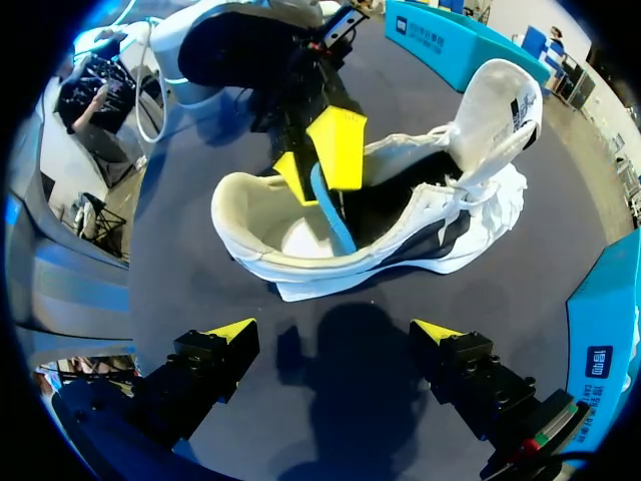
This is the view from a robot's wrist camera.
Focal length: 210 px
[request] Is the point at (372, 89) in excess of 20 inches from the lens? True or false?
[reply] false
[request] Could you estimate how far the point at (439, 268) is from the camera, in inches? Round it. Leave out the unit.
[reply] 7
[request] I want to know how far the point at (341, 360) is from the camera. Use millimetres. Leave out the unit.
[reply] 174
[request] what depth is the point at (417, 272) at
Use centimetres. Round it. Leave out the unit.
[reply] 19
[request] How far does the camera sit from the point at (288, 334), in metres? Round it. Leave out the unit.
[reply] 0.19
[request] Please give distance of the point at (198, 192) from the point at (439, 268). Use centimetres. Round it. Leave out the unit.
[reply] 31
